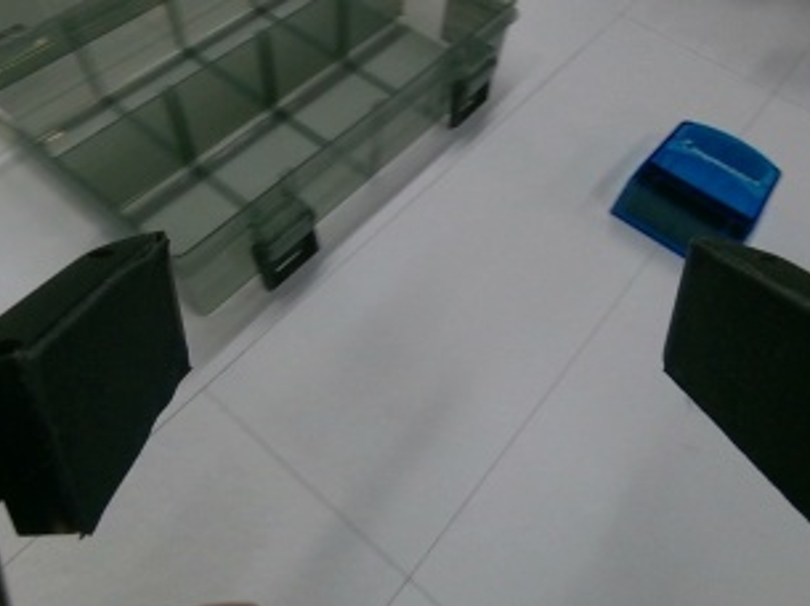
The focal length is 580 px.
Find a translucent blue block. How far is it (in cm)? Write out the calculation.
Location: (694, 195)
Edges: (648, 159), (754, 225)
Apparent span = √((754 − 648)² + (225 − 159)²) = 125 px
True span ≈ 4.9 cm
Depth = focal length × true span ÷ apparent span = 580 × 4.9 ÷ 125 = 22.7 cm
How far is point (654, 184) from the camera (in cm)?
23.5
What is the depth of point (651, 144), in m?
0.276
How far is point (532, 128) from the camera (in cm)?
27.6
